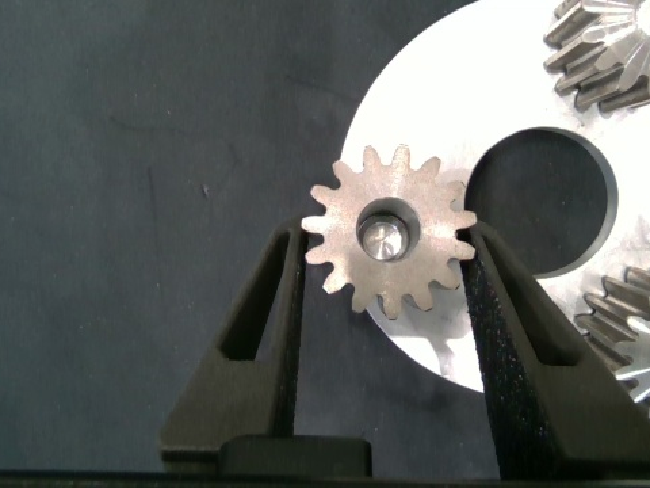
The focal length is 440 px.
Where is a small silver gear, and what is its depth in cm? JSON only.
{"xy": [389, 224], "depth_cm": 12.3}
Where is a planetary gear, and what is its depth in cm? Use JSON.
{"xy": [641, 46], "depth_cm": 12.2}
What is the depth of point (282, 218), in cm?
16.2
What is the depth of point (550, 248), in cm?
15.9
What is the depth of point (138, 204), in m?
0.17
